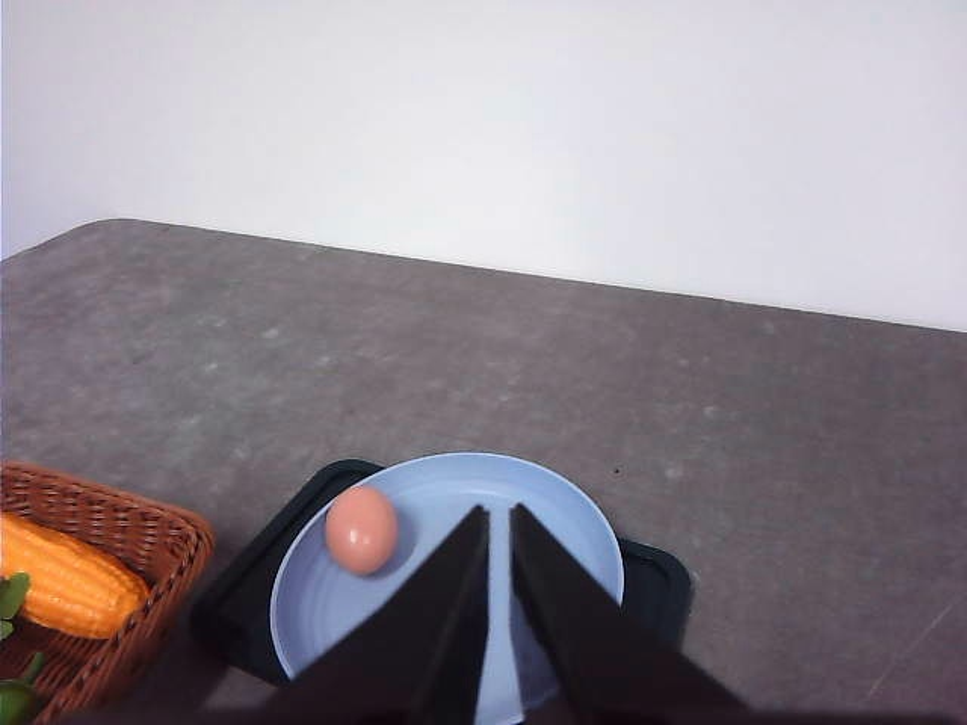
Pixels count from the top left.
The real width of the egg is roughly 4 centimeters.
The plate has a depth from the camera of 43 centimeters.
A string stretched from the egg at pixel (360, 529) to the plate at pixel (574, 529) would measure 13 centimeters.
